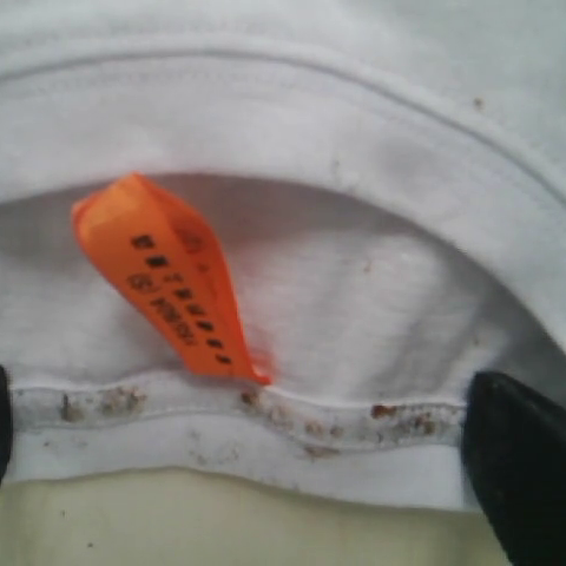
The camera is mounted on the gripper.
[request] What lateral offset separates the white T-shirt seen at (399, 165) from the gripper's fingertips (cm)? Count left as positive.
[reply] -2.3
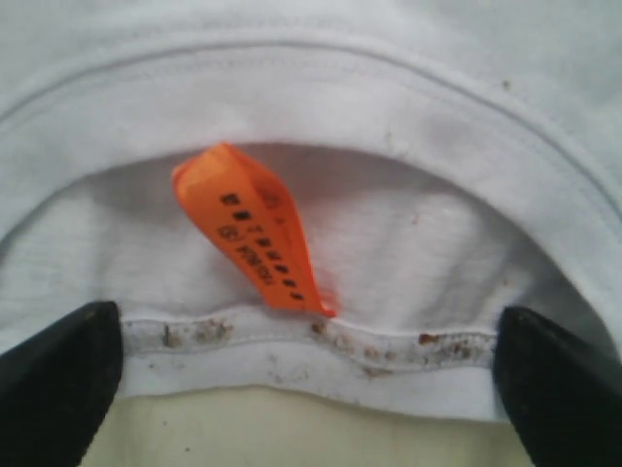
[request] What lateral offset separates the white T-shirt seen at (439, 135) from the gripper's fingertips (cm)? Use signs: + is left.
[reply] -2.2
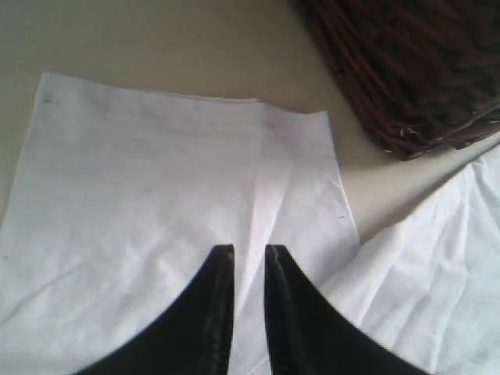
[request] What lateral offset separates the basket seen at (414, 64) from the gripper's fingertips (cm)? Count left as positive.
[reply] -8.1
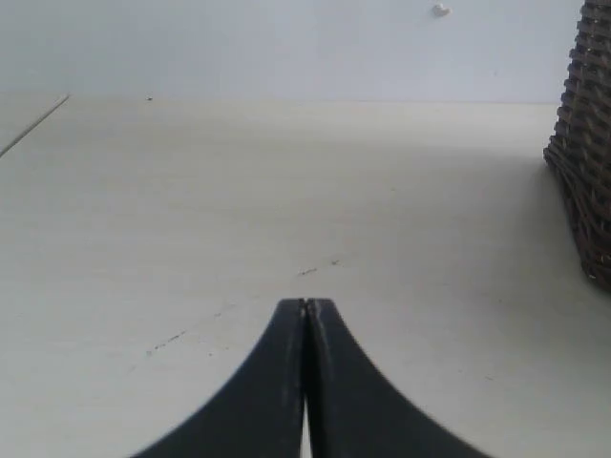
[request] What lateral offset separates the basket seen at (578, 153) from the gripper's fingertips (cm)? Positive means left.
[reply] -26.3
